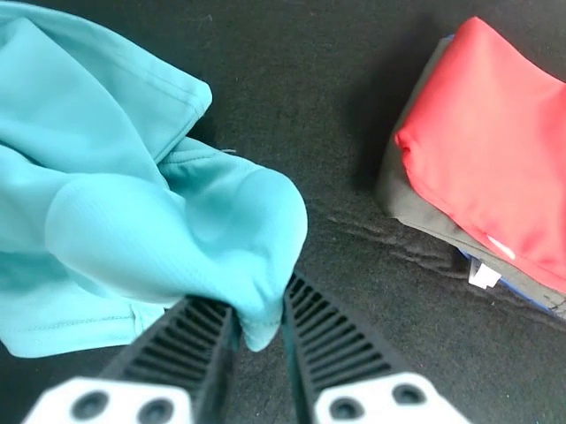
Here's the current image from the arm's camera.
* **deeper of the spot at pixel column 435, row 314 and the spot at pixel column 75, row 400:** the spot at pixel column 435, row 314
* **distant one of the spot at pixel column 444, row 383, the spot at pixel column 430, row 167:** the spot at pixel column 444, row 383
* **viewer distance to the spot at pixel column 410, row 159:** 228 mm
